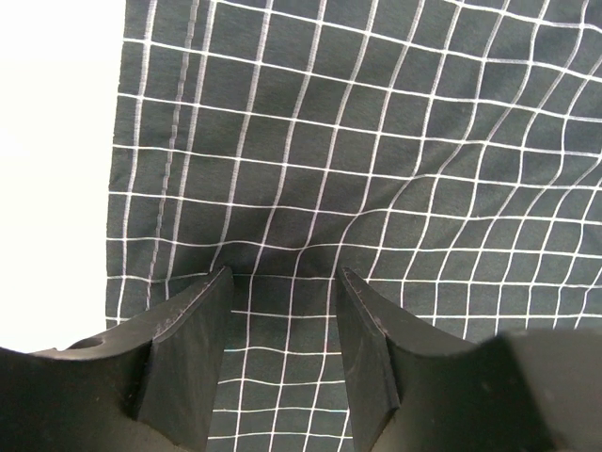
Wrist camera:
- Which one is more distant from the lens: pixel (330, 399) or pixel (516, 56)?
- pixel (330, 399)
- What's the distance from my viewpoint to pixel (488, 424)?
- 3.9 cm
- What's the z-distance of pixel (475, 128) from the camera?
- 14.6 cm
- is the camera less than 5.3 cm away from pixel (143, 171)
Reply YES or NO.
- NO
- Please report the distance between the lens and pixel (295, 160).
- 13.5 cm
